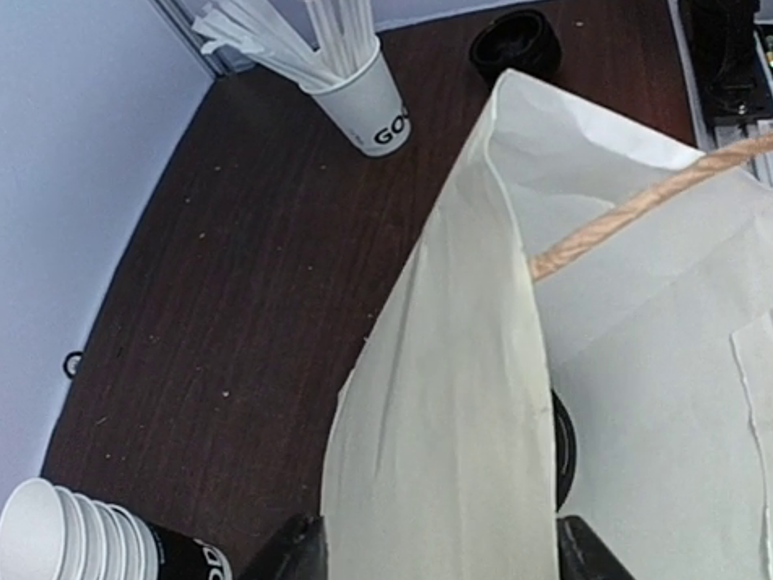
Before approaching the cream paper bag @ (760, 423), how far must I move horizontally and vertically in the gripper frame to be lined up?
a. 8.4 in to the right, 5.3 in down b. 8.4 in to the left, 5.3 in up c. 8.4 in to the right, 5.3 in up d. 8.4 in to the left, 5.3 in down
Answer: a
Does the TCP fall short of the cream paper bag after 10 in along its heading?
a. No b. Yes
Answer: a
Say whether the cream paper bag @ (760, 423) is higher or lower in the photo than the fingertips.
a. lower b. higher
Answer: b
